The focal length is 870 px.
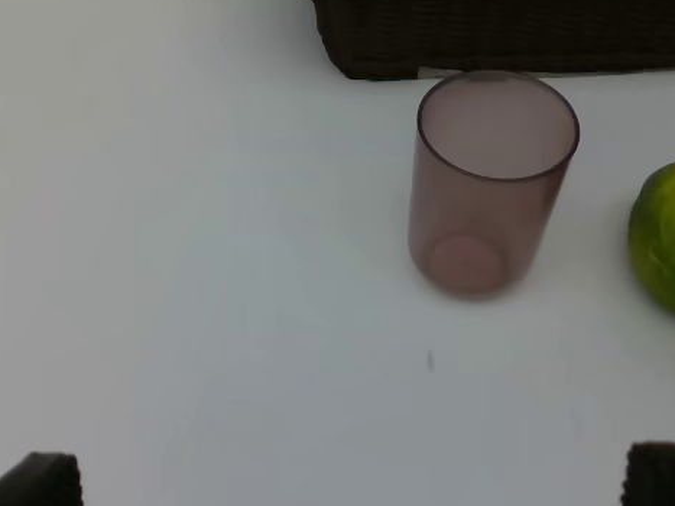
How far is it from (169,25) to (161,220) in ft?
0.533

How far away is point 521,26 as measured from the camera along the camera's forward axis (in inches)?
19.58

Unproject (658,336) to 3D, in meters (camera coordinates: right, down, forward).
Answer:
(0.155, 0.040, 0.430)

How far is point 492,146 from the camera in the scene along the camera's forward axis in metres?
0.396

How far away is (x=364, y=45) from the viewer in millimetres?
507

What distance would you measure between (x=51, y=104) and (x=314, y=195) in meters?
0.169

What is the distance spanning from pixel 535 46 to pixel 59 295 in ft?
0.983

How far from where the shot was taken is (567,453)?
0.390 meters

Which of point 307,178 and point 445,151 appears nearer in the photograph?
point 445,151

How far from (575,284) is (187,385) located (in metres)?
0.200

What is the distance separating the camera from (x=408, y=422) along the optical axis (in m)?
0.397

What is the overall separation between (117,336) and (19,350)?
0.045 meters

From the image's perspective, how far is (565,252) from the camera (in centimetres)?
46.0

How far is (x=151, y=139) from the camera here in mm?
502

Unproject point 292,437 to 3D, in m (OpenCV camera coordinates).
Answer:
(-0.020, 0.082, 0.391)

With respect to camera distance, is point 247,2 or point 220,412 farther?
point 247,2

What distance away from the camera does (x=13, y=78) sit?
0.530 m

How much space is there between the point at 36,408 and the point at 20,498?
0.312 meters

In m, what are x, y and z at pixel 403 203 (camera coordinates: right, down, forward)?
(0.036, -0.027, 0.478)

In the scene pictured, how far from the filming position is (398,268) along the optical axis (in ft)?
1.480
